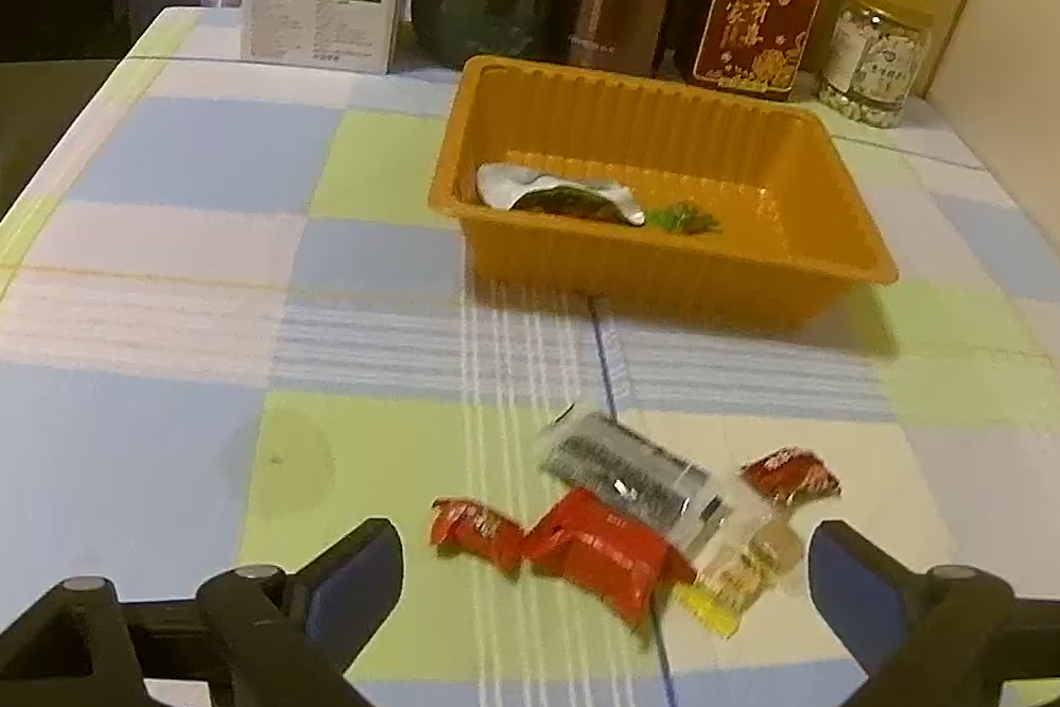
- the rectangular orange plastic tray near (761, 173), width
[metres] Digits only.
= 0.274
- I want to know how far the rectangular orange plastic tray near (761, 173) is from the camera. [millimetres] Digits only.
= 605
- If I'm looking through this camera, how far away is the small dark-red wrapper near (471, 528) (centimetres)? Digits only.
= 32.0
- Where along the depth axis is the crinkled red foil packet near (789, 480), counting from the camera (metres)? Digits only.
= 0.382
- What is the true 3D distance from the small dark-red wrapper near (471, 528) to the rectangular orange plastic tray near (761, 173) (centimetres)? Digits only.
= 39.5
